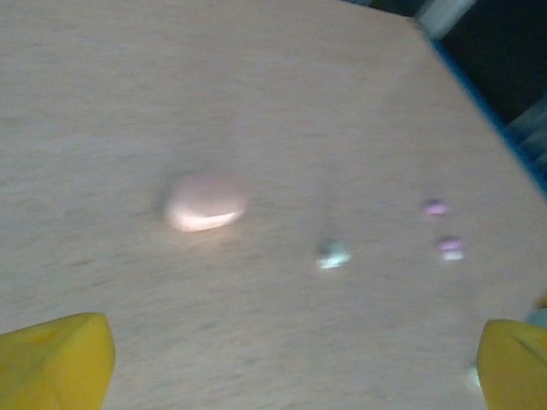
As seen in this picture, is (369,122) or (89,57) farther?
(369,122)

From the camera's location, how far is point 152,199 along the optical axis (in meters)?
0.345

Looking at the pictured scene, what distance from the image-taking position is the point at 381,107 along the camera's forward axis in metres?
0.583

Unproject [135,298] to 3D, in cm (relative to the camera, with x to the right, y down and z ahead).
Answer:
(-8.8, 5.9, 29.9)

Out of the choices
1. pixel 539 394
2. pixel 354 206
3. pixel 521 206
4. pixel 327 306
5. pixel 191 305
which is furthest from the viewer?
pixel 521 206

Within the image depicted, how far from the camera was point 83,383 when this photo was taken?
0.086m

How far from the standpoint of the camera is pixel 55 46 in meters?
0.383

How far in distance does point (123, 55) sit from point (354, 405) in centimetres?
35.1

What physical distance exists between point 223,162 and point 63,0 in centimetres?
21.7

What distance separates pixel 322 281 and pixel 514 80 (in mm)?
575

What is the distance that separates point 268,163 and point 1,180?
21.5 cm

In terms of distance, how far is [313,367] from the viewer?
331 mm

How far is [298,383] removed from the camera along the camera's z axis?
0.319 metres

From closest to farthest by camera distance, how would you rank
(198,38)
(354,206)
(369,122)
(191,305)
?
(191,305)
(354,206)
(198,38)
(369,122)

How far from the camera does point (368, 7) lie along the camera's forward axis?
0.757 metres

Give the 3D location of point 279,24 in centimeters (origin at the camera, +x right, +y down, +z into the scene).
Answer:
(0.8, -23.6, 58.0)

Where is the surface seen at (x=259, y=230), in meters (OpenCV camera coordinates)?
(-0.011, 0.020, 0.377)

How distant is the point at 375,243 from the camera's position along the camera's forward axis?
1.422ft

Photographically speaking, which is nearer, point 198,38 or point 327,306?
point 327,306

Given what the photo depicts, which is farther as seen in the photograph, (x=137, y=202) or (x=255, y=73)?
(x=255, y=73)

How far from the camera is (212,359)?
301 millimetres

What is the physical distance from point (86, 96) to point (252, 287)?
8.02 inches

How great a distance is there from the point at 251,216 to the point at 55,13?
256 mm
